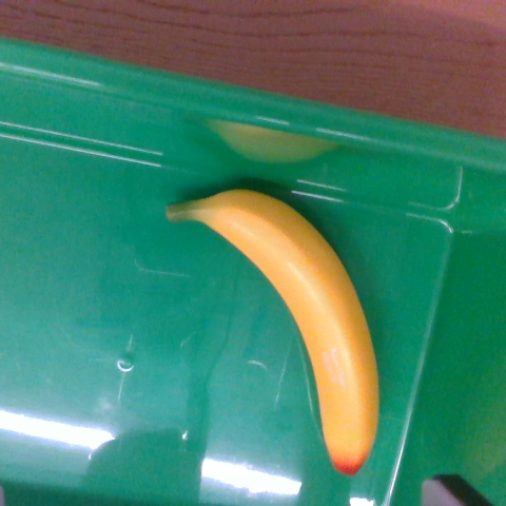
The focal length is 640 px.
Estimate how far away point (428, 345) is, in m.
0.383
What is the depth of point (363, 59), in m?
0.360
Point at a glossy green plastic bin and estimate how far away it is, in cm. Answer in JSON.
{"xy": [13, 316], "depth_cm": 36.7}
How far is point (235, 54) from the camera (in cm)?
35.5
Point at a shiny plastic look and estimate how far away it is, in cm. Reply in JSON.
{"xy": [303, 306], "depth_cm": 34.0}
